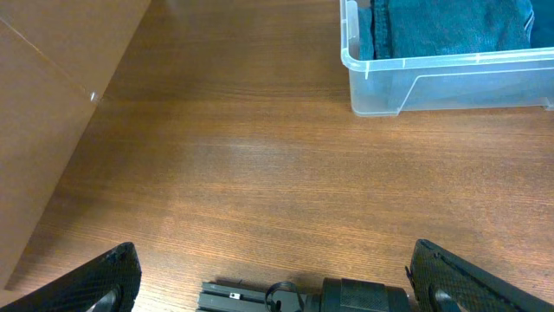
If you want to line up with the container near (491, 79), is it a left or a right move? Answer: Right!
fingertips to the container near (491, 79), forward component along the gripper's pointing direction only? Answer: Still 29.1 centimeters.
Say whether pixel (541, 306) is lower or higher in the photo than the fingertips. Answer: Pixel (541, 306) is lower in the photo.
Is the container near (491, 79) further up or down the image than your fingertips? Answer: In the image, the container near (491, 79) appears further up.
